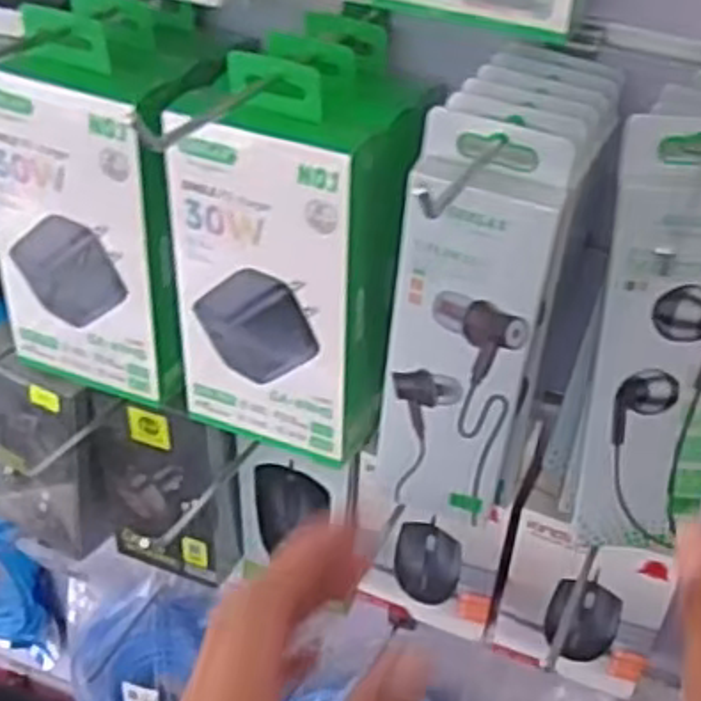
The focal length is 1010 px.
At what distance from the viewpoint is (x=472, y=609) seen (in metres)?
0.635

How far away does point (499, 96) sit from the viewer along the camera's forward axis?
16.78 inches

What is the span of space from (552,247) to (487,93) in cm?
7.6

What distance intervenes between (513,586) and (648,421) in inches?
8.14

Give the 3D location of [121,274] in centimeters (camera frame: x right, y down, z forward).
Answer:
(-11.1, -3.6, 50.6)

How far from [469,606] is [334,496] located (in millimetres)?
115

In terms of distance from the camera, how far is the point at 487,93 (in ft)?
1.409

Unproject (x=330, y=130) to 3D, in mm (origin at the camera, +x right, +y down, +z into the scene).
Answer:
(-7, -90, 432)

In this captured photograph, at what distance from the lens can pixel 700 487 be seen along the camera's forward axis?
46.3 cm

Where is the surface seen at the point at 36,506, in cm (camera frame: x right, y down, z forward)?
(-21.8, 11.0, 71.1)

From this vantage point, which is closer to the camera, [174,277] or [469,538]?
[174,277]

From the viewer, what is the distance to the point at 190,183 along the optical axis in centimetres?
46.3

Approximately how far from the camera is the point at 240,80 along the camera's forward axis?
440mm

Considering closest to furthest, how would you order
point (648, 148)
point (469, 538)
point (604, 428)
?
point (648, 148) → point (604, 428) → point (469, 538)

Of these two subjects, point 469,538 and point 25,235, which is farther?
point 469,538

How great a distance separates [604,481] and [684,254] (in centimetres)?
11.5

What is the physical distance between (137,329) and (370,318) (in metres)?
0.136

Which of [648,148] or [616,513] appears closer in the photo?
[648,148]

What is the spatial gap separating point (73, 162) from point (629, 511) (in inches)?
11.99

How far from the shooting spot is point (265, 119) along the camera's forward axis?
433 millimetres

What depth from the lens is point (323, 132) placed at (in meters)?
0.431

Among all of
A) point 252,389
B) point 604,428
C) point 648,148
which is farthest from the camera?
point 252,389

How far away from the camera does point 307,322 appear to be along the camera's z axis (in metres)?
0.473
